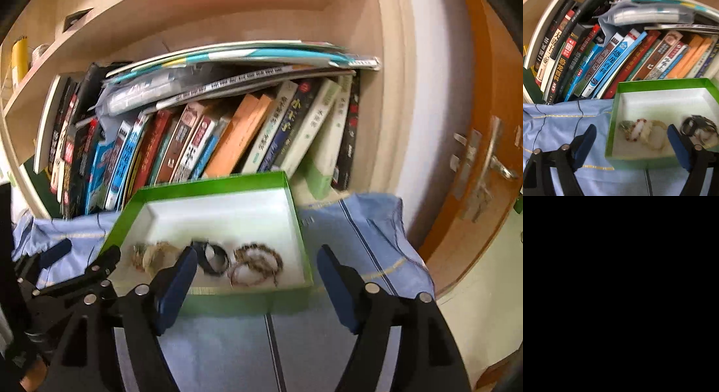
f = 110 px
Q1. Point (585, 53) further away than the blue cloth at (551, 125)? (Y/N)
A1. N

Q2. Point (586, 126) further away than point (656, 148)? (Y/N)
A2. Y

Q3. Point (567, 121) further away than point (621, 125)? (Y/N)
A3. Y

Q4. I need to know: is point (664, 107) over 0.15 m from the camera? (Y/N)
A4. Y

Q5. Is point (696, 57) nearer than 0.1 m to the camera or not? (Y/N)
A5. N

